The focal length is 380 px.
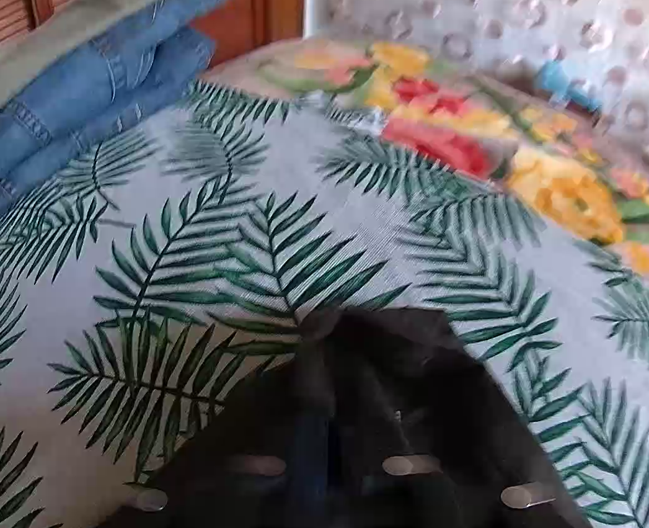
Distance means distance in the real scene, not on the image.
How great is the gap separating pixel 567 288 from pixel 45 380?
0.242 meters

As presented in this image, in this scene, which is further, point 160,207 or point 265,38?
point 265,38

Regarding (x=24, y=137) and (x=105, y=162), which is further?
(x=105, y=162)

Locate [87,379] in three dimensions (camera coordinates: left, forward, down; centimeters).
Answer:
(9.1, 12.7, 4.2)

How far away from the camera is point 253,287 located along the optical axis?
0.162 metres

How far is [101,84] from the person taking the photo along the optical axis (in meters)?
0.199

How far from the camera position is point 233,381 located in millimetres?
133

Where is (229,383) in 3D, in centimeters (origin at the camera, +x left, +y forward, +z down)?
(3.4, 13.2, 4.2)

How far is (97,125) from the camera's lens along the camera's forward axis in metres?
0.222

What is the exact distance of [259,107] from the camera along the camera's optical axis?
276mm

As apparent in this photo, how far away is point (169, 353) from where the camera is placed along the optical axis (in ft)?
0.453

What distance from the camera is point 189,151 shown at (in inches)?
9.10

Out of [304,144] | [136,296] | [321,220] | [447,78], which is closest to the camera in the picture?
[136,296]

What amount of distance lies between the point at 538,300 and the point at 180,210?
0.598ft

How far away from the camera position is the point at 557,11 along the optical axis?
124.3 centimetres

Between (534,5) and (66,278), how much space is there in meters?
1.936

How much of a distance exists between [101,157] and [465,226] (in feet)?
0.761

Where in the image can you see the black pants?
(372, 361)
